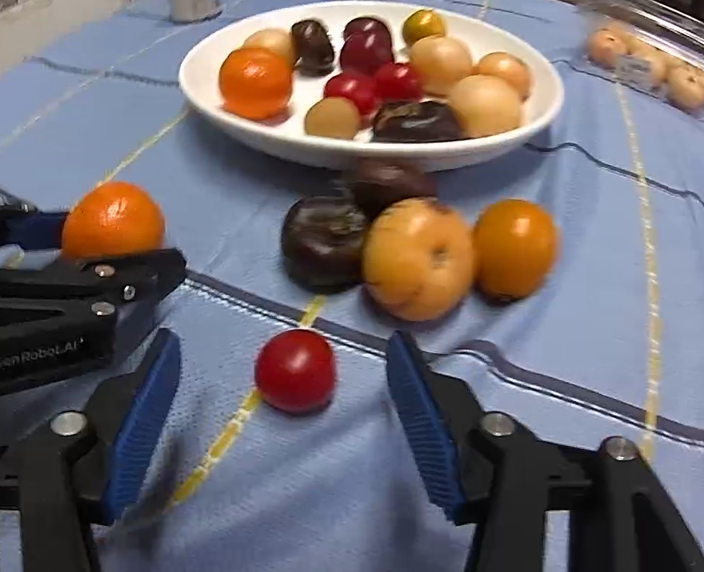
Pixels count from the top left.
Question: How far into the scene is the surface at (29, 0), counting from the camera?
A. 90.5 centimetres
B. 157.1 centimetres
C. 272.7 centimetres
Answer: A

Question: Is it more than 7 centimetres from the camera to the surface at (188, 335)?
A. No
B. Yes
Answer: B

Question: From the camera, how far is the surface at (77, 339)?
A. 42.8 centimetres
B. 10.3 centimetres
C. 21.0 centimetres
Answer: B

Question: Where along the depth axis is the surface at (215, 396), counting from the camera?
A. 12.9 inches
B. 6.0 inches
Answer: B

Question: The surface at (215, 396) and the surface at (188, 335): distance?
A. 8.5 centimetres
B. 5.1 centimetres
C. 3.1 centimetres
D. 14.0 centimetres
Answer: C

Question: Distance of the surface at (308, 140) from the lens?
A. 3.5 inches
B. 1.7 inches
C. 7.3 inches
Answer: C

